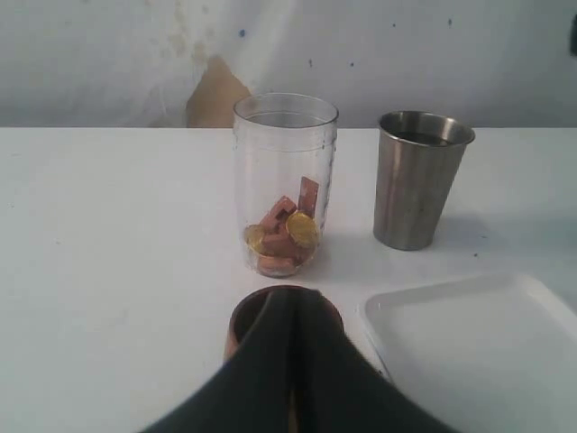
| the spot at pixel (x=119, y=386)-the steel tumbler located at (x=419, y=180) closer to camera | The spot at pixel (x=119, y=386) |
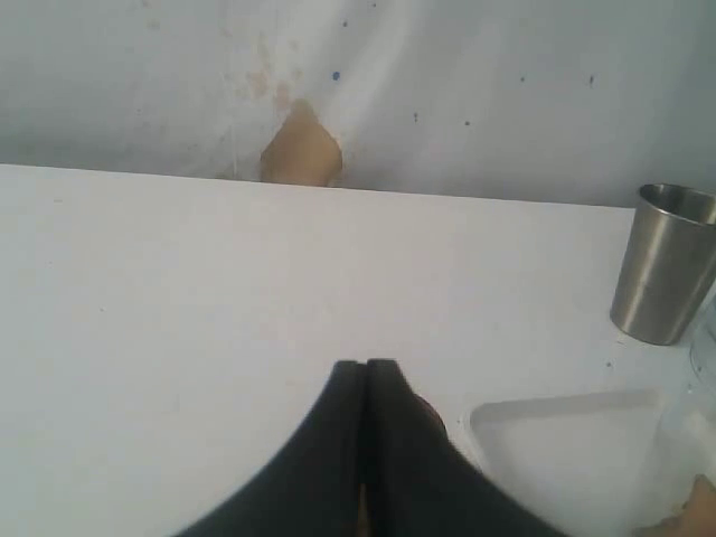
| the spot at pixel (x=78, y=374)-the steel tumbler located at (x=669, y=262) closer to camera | The spot at pixel (x=78, y=374) |
